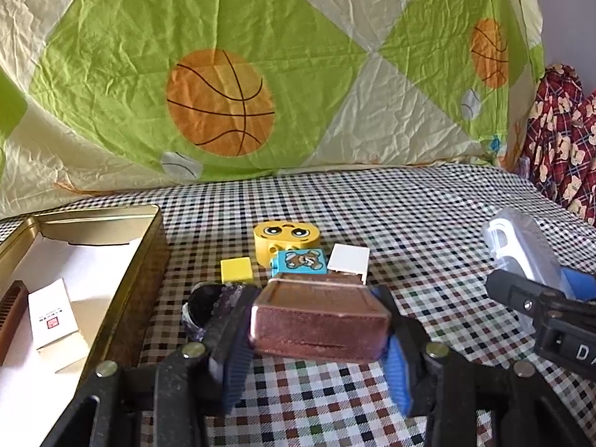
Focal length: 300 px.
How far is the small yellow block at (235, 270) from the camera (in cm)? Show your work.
Physical size ≈ 2.7 cm
Endpoints: (219, 270), (253, 270)
Size in pixels = 253 − 219 = 34 px
Depth = focal length × physical size ÷ size in pixels = 300 × 2.7 ÷ 34 = 23.8 cm
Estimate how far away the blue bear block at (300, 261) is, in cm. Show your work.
Physical size ≈ 4.5 cm
Endpoints: (270, 264), (326, 260)
Size in pixels = √((326 − 270)² + (264 − 260)²) = 56 px
Depth = focal length × physical size ÷ size in pixels = 300 × 4.5 ÷ 56 = 24.1 cm
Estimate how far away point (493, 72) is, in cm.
51.1
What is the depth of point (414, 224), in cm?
36.3
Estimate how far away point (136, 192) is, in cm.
42.2
